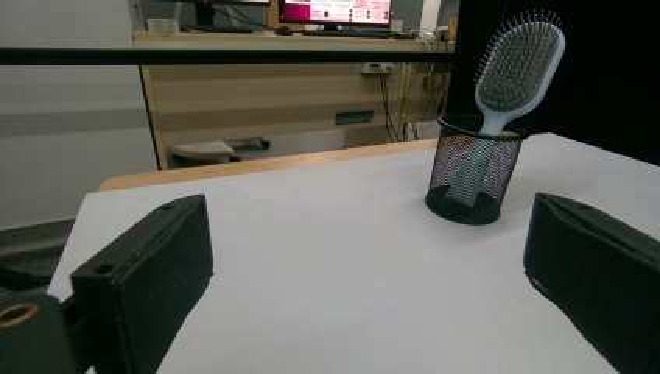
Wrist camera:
Where along the depth axis is the point at [150, 326], counting from the camera? 2.5 inches
Distance from the point at [596, 200] to the point at [294, 340]? 16.7 inches
Identify whichever of the point at [596, 200] and the point at [17, 278] lies farther from the camera. The point at [17, 278]
In this photo, does the point at [55, 251] lie less than 31 inches from the point the shot was taken from? No
